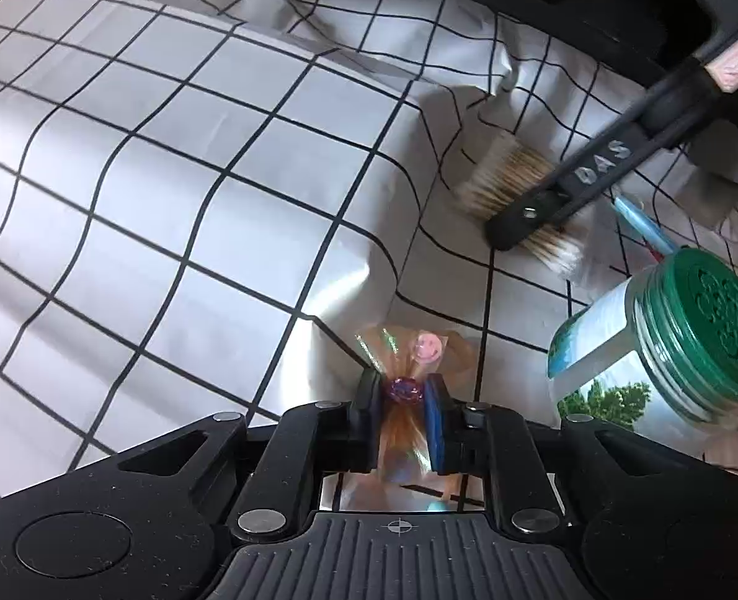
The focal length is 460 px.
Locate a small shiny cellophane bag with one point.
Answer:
[406,355]

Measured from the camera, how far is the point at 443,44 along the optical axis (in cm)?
29.3

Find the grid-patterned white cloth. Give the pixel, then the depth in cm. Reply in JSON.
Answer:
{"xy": [149, 175], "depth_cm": 16.1}

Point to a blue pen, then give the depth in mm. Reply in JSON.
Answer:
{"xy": [645, 231], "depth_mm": 245}

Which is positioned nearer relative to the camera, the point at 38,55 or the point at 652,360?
the point at 652,360

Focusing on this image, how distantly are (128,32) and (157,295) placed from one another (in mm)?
140

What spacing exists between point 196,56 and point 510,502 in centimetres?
21.2

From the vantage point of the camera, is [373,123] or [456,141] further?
[456,141]

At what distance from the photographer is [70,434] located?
0.424 feet

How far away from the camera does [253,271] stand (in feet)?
0.536

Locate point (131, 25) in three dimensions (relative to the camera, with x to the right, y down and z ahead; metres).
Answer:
(-0.124, -0.136, 0.186)

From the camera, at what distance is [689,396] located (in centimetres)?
11.9

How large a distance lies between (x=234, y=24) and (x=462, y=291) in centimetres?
17.3

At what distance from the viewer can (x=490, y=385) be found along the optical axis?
185 mm

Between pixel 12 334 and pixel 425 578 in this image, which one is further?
pixel 12 334

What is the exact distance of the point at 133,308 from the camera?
0.510 feet

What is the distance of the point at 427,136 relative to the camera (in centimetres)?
21.0

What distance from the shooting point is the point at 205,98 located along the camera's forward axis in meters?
0.177

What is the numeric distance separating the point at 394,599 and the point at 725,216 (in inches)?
16.80

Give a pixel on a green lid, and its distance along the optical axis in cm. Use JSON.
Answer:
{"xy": [670, 355], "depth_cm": 12.1}

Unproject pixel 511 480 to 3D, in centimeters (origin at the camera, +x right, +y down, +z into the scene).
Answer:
(2.3, 3.0, 7.1)
